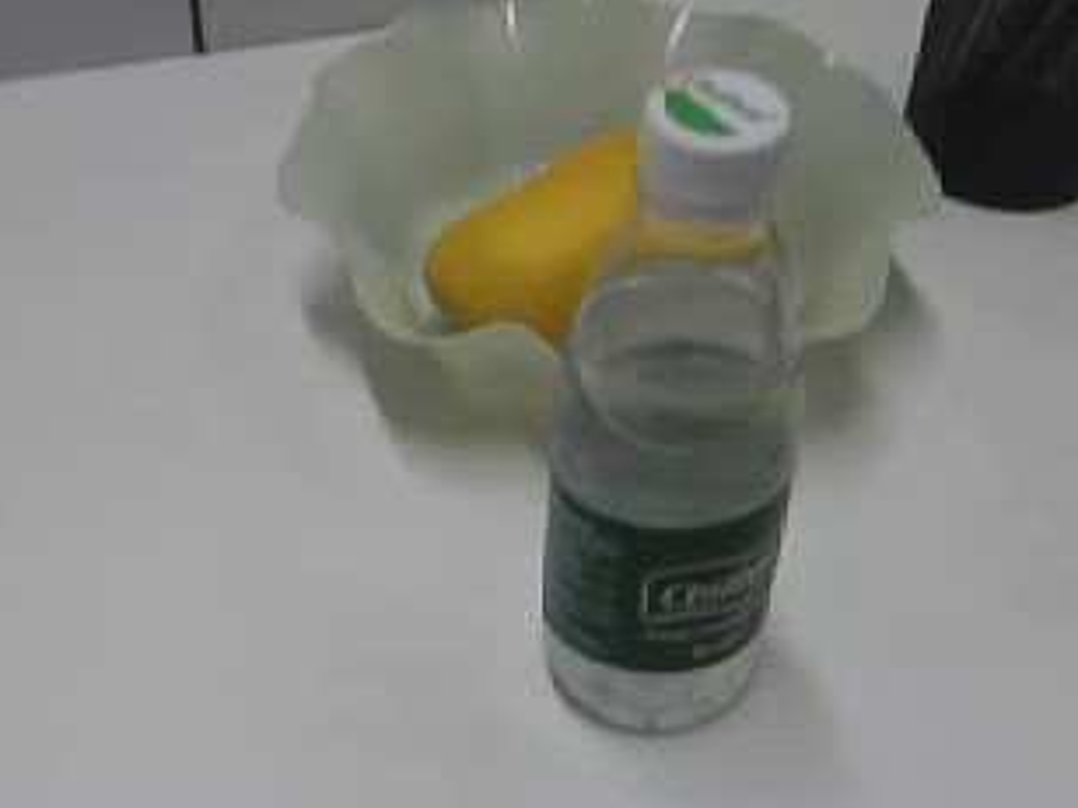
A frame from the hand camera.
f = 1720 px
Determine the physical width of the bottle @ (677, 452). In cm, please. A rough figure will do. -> about 5cm
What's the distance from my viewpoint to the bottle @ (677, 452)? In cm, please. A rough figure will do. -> about 39cm
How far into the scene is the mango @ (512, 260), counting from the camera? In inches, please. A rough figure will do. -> about 21in
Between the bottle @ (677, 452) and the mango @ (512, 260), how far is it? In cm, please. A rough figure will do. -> about 17cm
